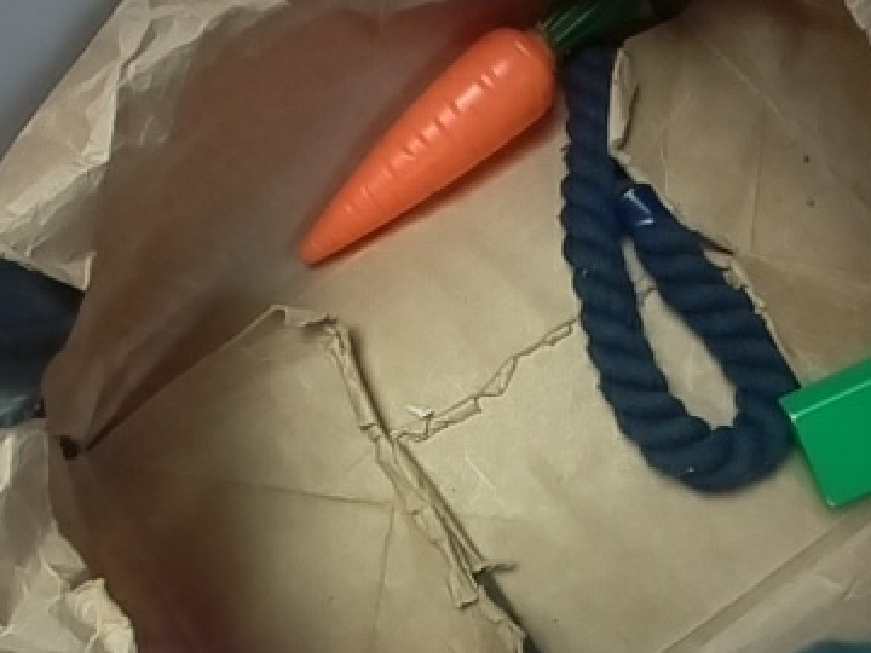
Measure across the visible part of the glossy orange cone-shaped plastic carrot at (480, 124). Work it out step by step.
True size ≈ 3.0 cm
Endpoints: (438, 78), (505, 151)
Size in pixels = √((505 − 438)² + (151 − 78)²) = 99 px
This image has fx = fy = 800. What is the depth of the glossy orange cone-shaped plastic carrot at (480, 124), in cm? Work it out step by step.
Depth = focal length × true size ÷ size in pixels = 800 × 3.0 ÷ 99 = 24.2 cm
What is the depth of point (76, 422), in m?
0.242
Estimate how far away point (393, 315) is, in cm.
25.4
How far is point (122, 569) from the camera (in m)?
0.247
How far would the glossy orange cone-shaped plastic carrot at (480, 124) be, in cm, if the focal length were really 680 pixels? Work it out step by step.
Depth = focal length × true size ÷ size in pixels = 680 × 3.0 ÷ 99 = 20.6 cm
